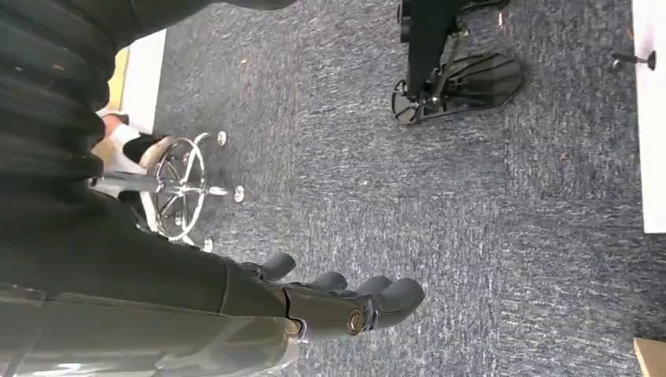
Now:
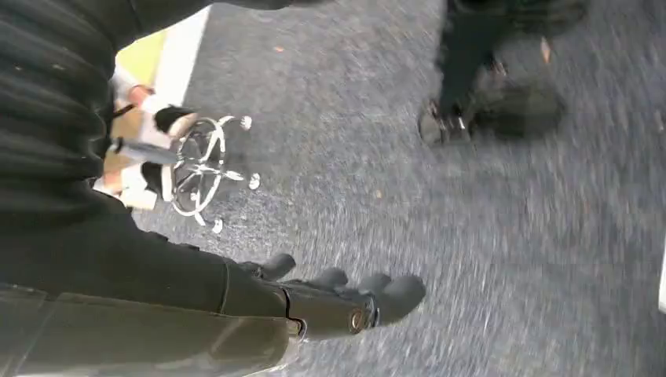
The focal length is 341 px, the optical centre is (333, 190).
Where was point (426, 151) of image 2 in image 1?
[403, 131]
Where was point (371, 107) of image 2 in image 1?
[343, 100]
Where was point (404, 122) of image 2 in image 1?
[377, 108]
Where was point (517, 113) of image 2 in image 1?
[483, 79]
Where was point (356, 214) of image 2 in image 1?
[346, 206]
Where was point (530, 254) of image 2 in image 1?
[519, 209]
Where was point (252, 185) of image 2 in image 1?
[237, 198]
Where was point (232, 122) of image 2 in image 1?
[207, 140]
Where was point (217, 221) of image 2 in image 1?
[207, 241]
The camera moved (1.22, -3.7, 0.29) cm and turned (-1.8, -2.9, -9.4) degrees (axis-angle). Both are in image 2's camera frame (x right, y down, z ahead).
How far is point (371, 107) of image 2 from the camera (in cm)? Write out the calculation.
Same point in image 1: (343, 100)
Lens distortion: small
With the camera's turn undone = (343, 100) rotated by (1.8, 2.9, 9.4) degrees = (376, 92)
Disparity in y = 92 - 107 = -15 px
Pixels from centre = 92 - 190 = -98 px
Depth = (focal length * move down - pixels from centre * move ahead) / disparity = (341 * (-3.7) - (-98) * 0.29) / (-15) = (-1261.7 - (-28.42)) / (-15) = -1233.28 / (-15) = 82.2 cm
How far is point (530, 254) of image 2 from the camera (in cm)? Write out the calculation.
Same point in image 1: (519, 209)
Lens distortion: small
With the camera's turn undone = (519, 209) rotated by (1.8, 2.9, 9.4) degrees = (536, 231)
Disparity in y = 231 - 254 = -23 px
Pixels from centre = 231 - 190 = 41 px
Depth = (focal length * move down - pixels from centre * move ahead) / disparity = (341 * (-3.7) - 41 * 0.29) / (-23) = (-1261.7 - 11.89) / (-23) = -1273.59 / (-23) = 55.4 cm
